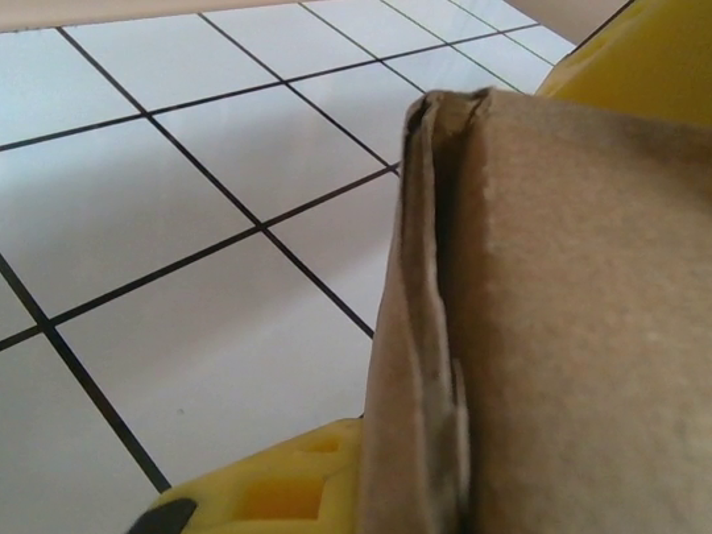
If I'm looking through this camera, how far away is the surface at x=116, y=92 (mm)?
Estimated at 289 mm.
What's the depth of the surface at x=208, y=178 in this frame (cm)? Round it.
26 cm or so.
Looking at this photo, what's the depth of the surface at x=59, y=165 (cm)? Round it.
Approximately 24 cm.
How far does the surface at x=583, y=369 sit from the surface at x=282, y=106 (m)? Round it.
About 0.30 m apart.
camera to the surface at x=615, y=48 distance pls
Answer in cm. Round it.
That's 9 cm.
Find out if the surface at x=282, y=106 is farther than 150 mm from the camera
Yes
